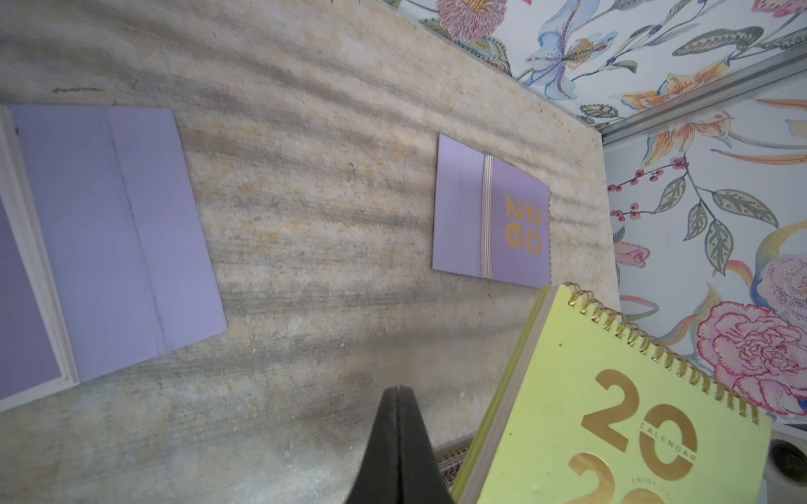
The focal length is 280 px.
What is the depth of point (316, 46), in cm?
26.7
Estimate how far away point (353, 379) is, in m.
0.249
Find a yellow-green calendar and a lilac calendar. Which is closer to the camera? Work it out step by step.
Yellow-green calendar: pixel (609, 424), depth ~ 15.2 cm
Lilac calendar: pixel (491, 202), depth ~ 36.2 cm
Comparison: 15.2 < 36.2
Answer: yellow-green calendar
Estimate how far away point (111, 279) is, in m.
0.171
